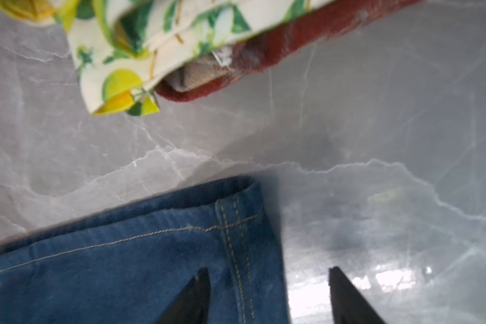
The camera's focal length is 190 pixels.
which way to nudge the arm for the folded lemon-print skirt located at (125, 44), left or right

From what I can see, left.

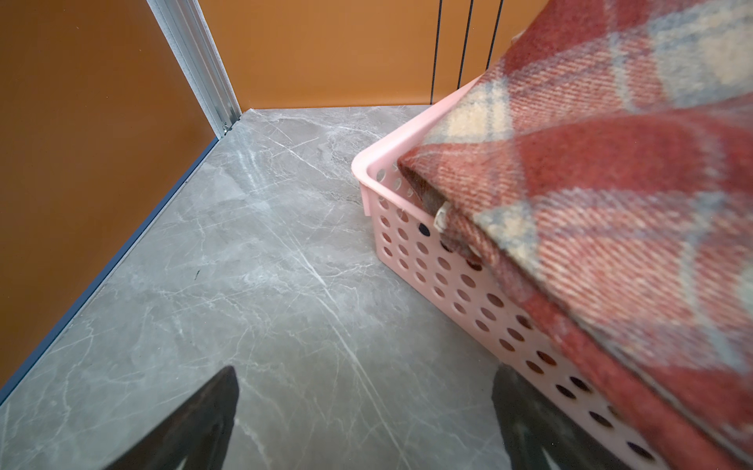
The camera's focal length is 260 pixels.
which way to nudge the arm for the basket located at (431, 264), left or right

From what I can see, right.

